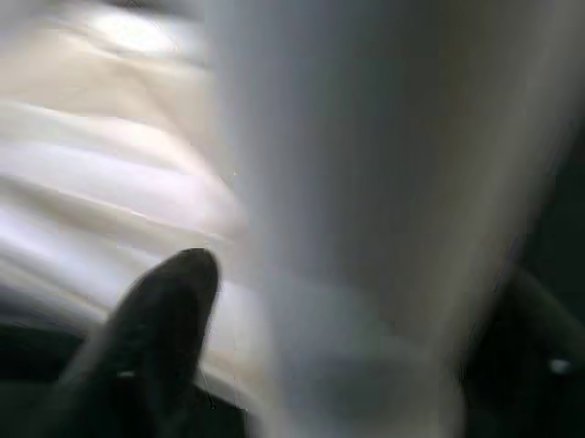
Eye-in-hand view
Estimate the distance between the camera and pixel (316, 109). Measure in metres. Reply in plain English.
Seen from the camera, pixel (316, 109) lies at a depth of 0.063 m.

Calculate the distance from pixel (316, 109) to pixel (483, 21). Measure in metres. Reply in plain English.
A string stretched from pixel (316, 109) to pixel (483, 21) would measure 0.040 m.

Depth estimate for pixel (401, 161), please. Measure in metres. Reply in plain English.
The camera is separated from pixel (401, 161) by 0.076 m.

